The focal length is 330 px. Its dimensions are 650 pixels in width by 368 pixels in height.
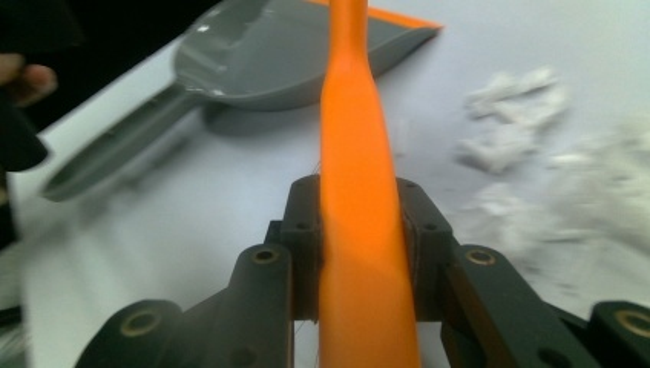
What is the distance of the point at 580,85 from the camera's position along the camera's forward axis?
166 mm

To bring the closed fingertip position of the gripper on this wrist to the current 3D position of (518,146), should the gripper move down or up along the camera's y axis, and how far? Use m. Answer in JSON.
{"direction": "up", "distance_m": 0.024}

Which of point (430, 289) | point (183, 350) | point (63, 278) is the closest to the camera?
point (183, 350)

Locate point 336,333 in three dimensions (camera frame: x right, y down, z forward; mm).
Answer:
(3, 31, 69)

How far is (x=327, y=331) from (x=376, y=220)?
0.03m

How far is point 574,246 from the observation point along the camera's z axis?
0.12 meters

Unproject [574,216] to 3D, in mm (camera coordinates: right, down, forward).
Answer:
(98, 13, 130)

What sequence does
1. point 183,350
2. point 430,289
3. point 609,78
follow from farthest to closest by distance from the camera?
1. point 609,78
2. point 430,289
3. point 183,350

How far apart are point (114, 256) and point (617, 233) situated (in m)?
0.25

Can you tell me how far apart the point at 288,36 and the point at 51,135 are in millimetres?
260

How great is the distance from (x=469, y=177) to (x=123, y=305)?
191 mm

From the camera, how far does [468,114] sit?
0.583ft

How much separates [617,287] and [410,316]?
9.2 cm

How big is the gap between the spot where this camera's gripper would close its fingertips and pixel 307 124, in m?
0.11

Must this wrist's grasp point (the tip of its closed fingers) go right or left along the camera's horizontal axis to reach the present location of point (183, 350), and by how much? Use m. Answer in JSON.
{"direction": "left", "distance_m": 0.032}

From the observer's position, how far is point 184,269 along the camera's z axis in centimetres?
17.9

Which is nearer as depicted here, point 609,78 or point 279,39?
point 609,78

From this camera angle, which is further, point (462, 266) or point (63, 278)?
point (63, 278)

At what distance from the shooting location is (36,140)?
19.1cm

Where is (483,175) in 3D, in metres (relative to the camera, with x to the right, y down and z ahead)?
(0.074, -0.004, 0.155)

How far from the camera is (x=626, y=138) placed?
0.14 meters

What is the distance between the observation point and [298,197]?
0.09 m

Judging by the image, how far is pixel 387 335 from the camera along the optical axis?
0.221 feet

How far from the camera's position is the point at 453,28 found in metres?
0.22

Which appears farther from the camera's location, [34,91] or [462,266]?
[34,91]

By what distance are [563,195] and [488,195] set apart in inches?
1.10

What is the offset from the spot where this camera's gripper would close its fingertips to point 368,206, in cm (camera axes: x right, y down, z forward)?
(0.2, -0.1, -2.9)
